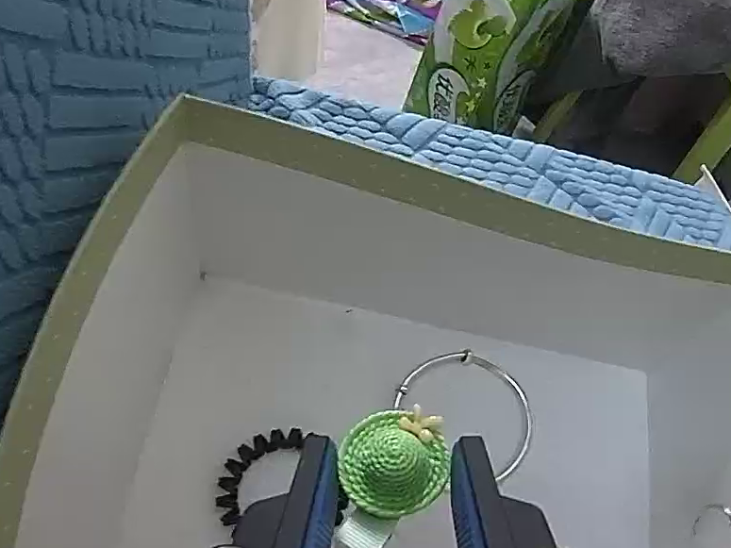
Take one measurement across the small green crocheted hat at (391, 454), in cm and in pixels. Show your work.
Real size ≈ 2.3 cm
Endpoints: (381, 413), (406, 515)
Size in the image = √((406 - 381)² + (515 - 413)²) = 105 px
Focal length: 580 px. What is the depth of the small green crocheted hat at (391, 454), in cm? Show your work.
Depth = focal length · real size / size in the image = 580 · 2.3 / 105 = 12.7 cm
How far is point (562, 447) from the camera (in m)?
0.255
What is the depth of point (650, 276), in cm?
20.4
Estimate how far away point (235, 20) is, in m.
0.256
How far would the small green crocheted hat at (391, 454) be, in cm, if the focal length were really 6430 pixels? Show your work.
Depth = focal length · real size / size in the image = 6430 · 2.3 / 105 = 140.8 cm
